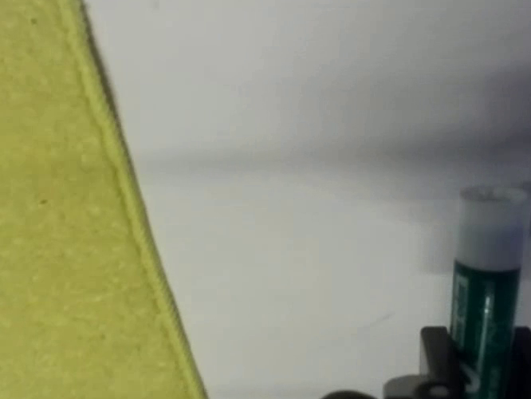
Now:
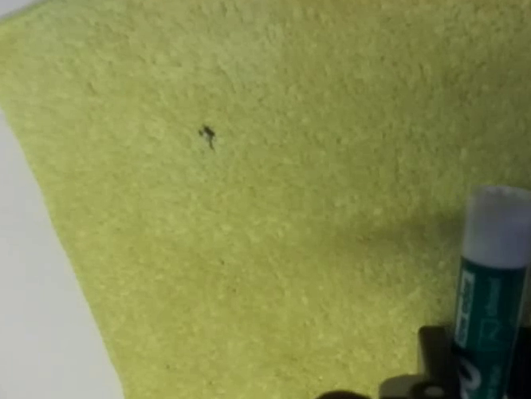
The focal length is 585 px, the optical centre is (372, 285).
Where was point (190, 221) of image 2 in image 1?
out of view
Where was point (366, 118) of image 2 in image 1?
out of view
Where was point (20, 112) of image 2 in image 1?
out of view
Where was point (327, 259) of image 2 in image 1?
out of view
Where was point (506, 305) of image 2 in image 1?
moved
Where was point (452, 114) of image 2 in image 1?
out of view
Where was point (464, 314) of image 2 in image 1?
moved
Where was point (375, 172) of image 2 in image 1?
out of view
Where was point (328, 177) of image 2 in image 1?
out of view
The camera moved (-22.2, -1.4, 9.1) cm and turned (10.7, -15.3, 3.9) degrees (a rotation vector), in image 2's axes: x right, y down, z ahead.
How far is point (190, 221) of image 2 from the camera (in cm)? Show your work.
Same point in image 1: out of view, so can't triangulate
Depth ≈ 20.0 cm
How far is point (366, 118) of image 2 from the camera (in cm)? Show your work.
Same point in image 1: out of view, so can't triangulate
Depth ≈ 16.9 cm
